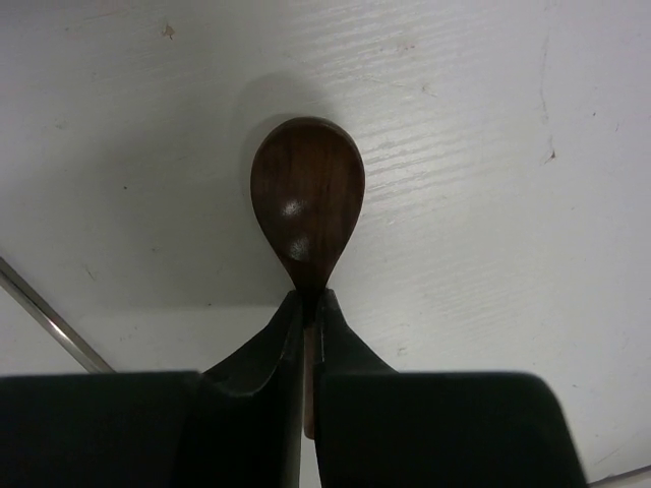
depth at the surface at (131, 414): 3.2 centimeters
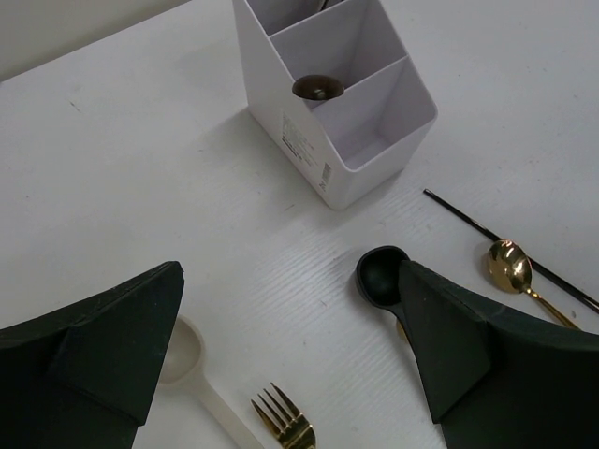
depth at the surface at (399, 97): 29.9 centimeters
